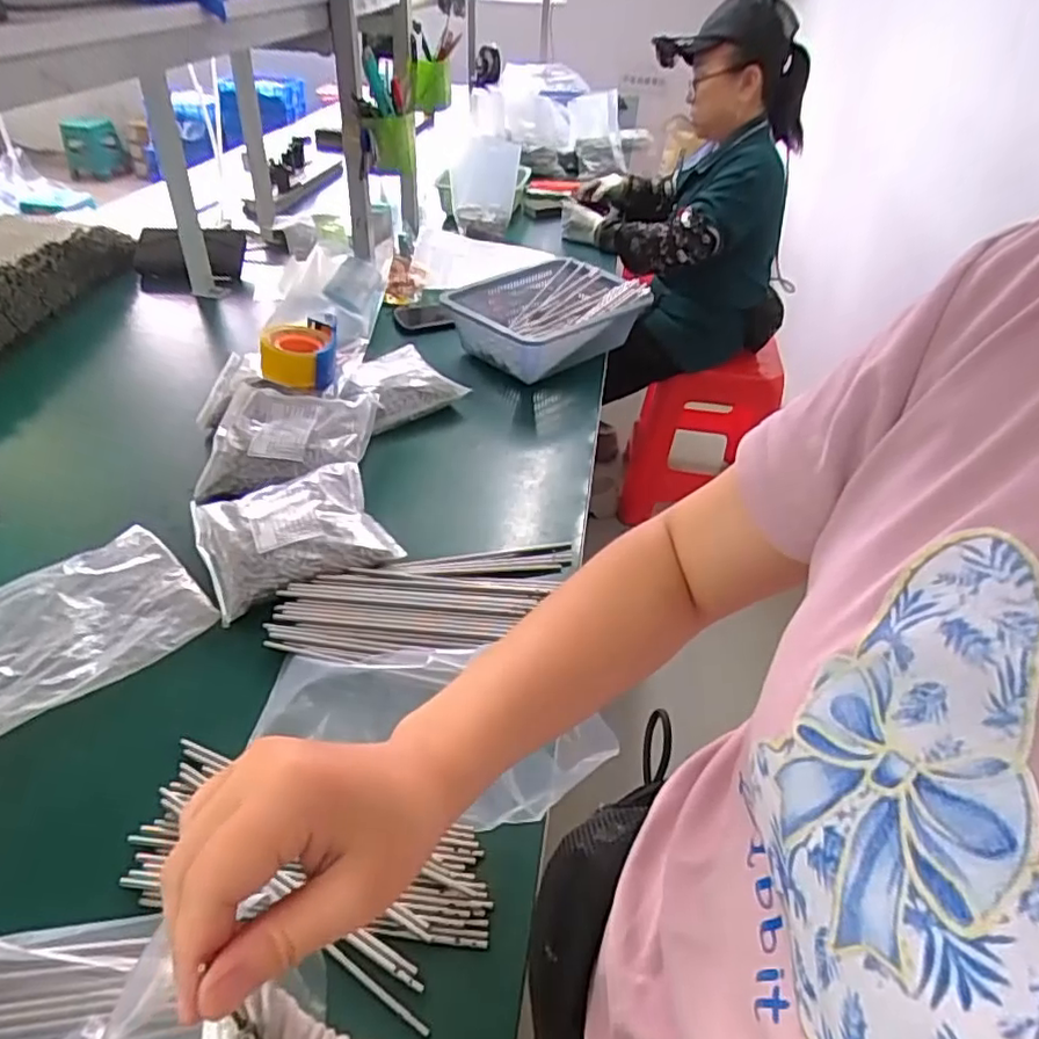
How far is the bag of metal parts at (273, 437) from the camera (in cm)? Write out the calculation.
Edge pixels: (207, 459), (377, 410)
True span ≈ 23.3 cm
Span in pixels = √((377 - 207)² + (459 - 410)²) = 177 px
Focal length ≈ 690 px
Distance = focal length · true span / span in pixels = 690 · 23.3 / 177 = 90.8 cm
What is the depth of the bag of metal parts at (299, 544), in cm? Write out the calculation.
Edge pixels: (221, 619), (404, 549)
True span ≈ 22.2 cm
Span in pixels = √((404 - 221)² + (619 - 549)²) = 196 px
Distance = focal length · true span / span in pixels = 690 · 22.2 / 196 = 78.2 cm
